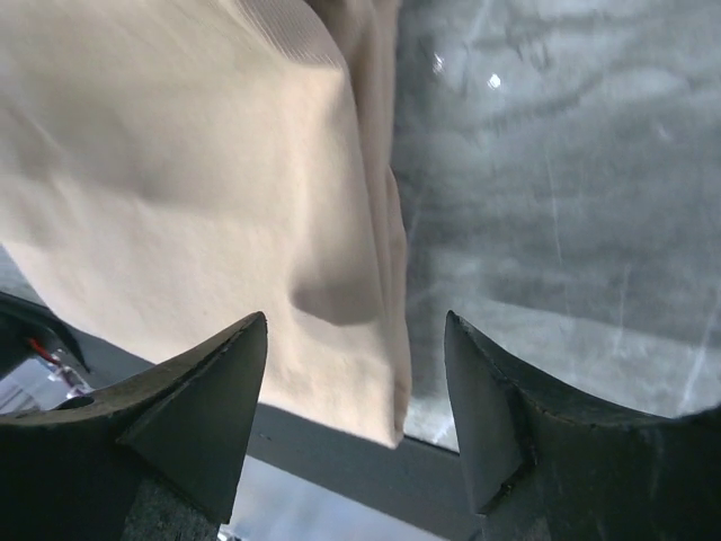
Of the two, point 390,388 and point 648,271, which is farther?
point 390,388

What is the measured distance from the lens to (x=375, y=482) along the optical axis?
30.7cm

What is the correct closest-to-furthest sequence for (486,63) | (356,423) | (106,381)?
(486,63) → (356,423) → (106,381)

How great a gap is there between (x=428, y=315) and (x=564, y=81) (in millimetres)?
99

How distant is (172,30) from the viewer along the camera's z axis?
137 millimetres

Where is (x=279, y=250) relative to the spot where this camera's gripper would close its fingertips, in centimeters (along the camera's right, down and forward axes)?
(-2.9, -2.5, 1.9)

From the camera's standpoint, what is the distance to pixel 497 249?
0.144 m

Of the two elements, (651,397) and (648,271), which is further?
(651,397)

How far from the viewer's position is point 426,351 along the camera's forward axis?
193 mm

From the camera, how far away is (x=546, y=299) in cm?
14.7

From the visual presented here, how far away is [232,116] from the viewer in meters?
0.149

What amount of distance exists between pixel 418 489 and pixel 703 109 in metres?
0.263

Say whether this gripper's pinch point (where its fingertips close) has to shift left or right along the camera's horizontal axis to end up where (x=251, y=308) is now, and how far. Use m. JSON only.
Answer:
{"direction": "left", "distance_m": 0.047}

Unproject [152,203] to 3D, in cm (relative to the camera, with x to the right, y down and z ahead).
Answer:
(-9.6, -2.9, 19.5)

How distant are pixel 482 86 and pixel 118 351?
1.245 ft

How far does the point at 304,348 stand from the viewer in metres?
0.187

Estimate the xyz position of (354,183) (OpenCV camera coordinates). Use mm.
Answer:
(-4, -24, 127)

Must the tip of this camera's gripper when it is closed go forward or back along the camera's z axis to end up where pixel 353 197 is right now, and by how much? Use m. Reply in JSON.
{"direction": "back", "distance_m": 0.020}

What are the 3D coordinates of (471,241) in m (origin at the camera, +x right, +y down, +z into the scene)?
(0.034, -0.009, 0.147)

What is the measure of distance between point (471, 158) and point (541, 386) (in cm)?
7.0

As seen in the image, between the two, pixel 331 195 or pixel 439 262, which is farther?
pixel 439 262

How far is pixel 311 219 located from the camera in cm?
13.9

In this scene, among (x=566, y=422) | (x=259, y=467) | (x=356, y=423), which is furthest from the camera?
(x=259, y=467)

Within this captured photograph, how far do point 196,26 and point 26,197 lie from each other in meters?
0.175

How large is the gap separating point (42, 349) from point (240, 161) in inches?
17.49

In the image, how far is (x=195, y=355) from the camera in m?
0.104

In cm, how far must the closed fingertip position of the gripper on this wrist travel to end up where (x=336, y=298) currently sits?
1.1
